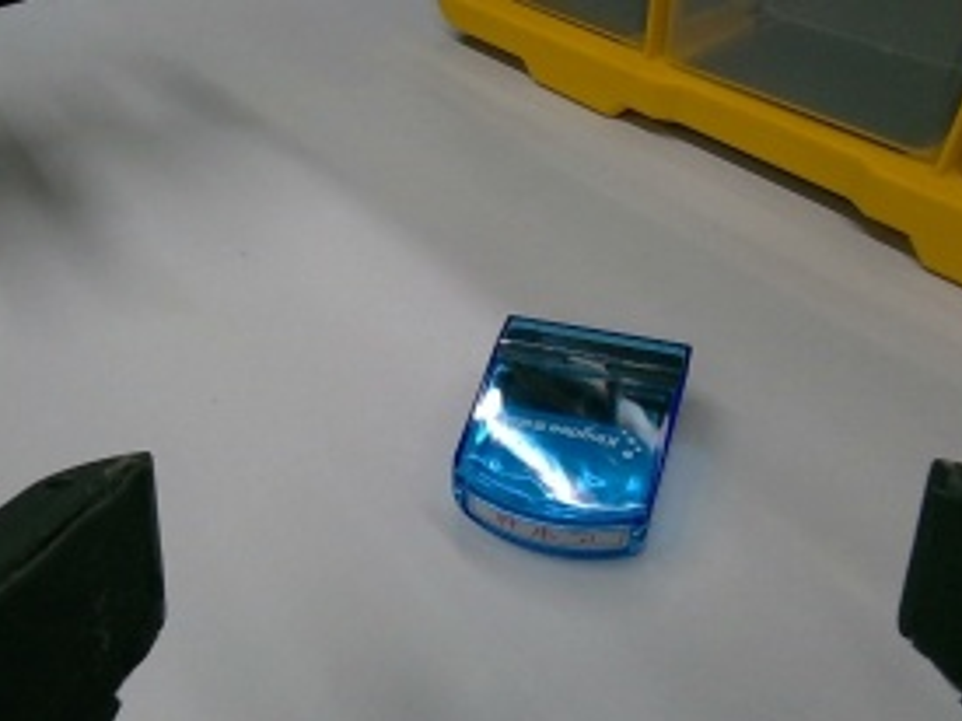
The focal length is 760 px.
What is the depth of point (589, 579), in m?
0.176
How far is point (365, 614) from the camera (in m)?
0.175
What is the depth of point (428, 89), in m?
0.355
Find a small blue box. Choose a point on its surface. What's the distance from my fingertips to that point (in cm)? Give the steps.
Where the fingertips would meet: at (514, 464), depth ≈ 11.2 cm
Small blue box: at (561, 456), depth ≈ 17.7 cm
Ahead = object depth - fingertip depth = 17.7 - 11.2 = 6.5 cm
Right of the fingertips ≈ 1.6 cm
Down from the fingertips ≈ 0.2 cm
Total distance = √(ahead² + right² + down²) = √(6.5² + 1.6² + 0.2²) = 6.7 cm
